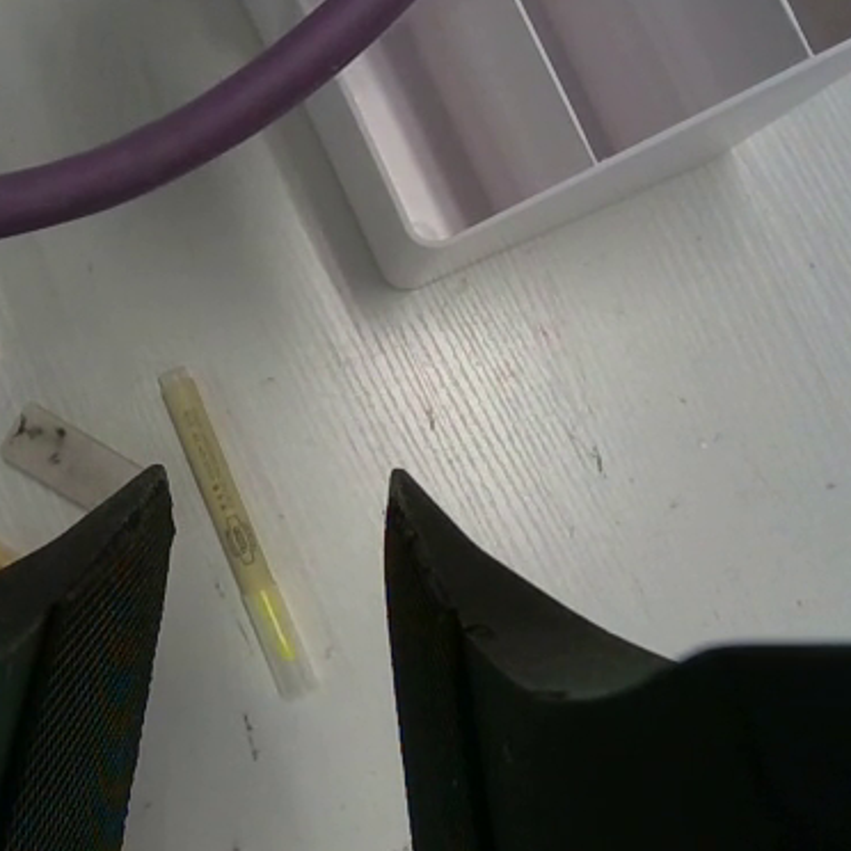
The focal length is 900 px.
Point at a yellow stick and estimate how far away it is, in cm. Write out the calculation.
Pixel: (241, 529)
Edges: (173, 371), (300, 693)
Span in pixels = √((300 − 173)² + (693 − 371)²) = 346 px
True span ≈ 11.9 cm
Distance from the camera = focal length × true span ÷ span in pixels = 900 × 11.9 ÷ 346 = 31.0 cm
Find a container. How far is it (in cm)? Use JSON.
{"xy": [657, 58], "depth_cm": 27.1}
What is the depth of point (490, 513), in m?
0.315
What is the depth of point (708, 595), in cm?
31.4
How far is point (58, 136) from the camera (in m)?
0.322
